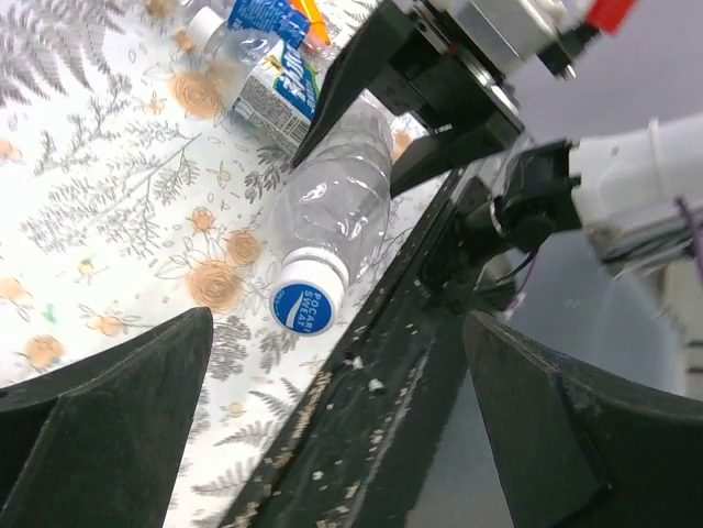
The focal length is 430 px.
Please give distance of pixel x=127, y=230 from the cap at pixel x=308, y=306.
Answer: I get 0.19 m.
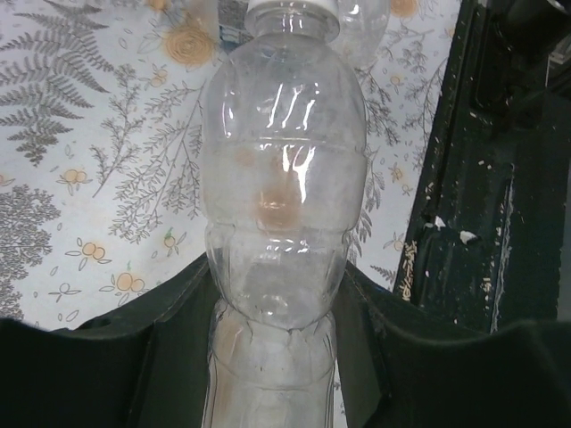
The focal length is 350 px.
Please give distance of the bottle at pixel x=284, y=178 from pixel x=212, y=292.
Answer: I get 0.05 m.
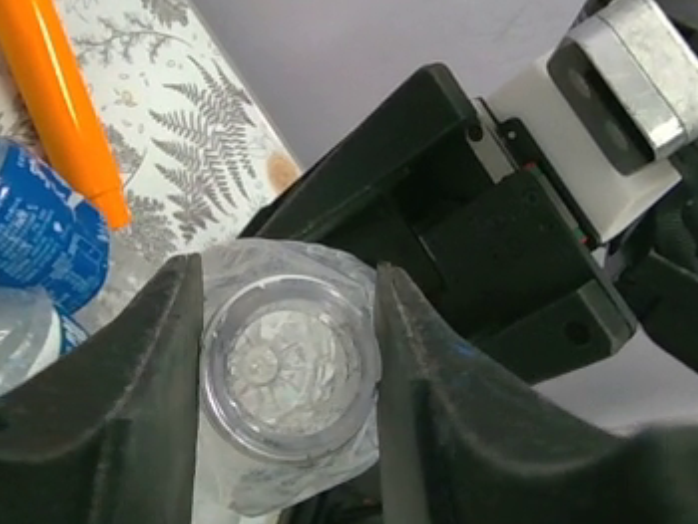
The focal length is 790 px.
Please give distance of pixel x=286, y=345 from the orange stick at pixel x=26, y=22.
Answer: I get 0.32 m.
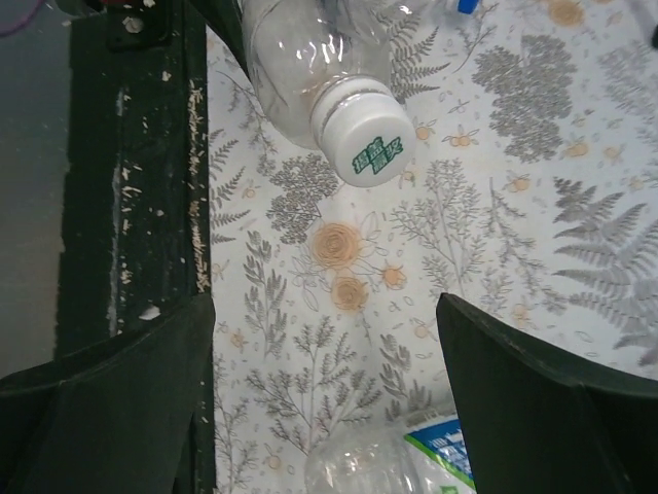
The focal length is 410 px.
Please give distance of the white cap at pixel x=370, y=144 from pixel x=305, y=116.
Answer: I get 0.03 m.
